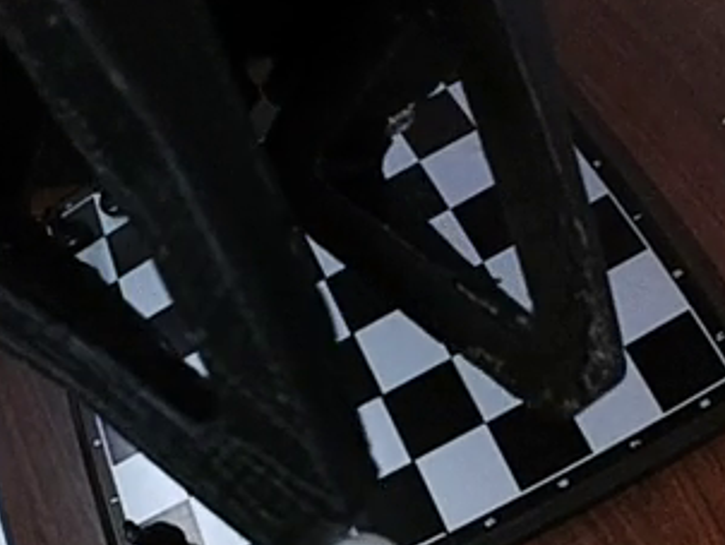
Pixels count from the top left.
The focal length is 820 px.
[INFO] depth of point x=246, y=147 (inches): 2.8
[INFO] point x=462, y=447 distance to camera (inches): 12.3
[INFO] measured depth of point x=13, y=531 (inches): 14.7
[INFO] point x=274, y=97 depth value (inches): 5.5
